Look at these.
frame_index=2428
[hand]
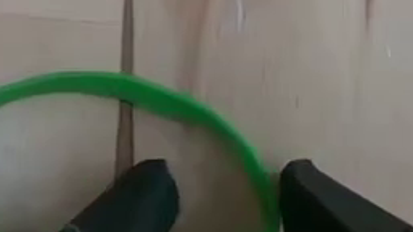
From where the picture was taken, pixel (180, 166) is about 4.1 in away.
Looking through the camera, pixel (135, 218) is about 3.0 in away.
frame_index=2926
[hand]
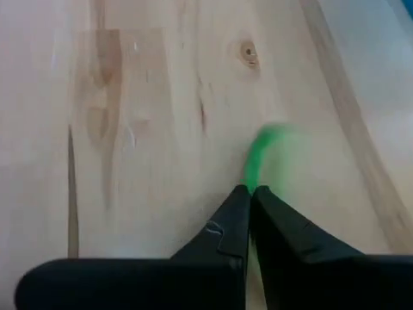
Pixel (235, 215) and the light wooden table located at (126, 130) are 2.5 in apart.
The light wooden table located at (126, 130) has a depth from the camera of 4.7 in.
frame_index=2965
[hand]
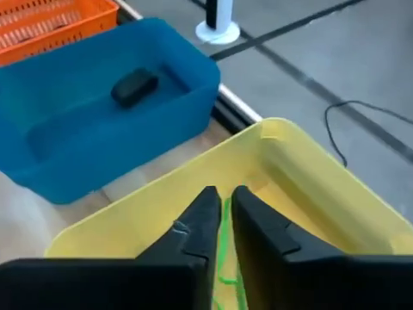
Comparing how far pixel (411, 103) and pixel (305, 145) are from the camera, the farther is pixel (411, 103).
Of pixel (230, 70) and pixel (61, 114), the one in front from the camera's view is pixel (61, 114).
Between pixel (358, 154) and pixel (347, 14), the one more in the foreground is pixel (358, 154).
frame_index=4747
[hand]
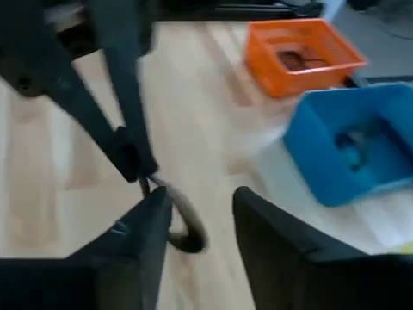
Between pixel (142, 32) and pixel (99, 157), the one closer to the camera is pixel (142, 32).
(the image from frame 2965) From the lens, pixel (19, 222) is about 8.9 in away.
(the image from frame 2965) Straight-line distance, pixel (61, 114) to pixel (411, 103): 70.2 in.
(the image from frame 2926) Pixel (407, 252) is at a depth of 4.2 in.
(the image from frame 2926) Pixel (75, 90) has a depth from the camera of 4.9 in.
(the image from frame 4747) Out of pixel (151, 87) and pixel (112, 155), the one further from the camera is pixel (151, 87).
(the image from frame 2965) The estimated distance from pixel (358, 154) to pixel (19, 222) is 54.7 in.
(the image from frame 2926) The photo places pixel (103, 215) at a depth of 4.2 in.
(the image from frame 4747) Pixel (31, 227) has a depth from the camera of 9.1 in.
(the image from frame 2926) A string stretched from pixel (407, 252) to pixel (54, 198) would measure 5.5 in.
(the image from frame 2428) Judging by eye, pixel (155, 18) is 4.1 in from the camera.
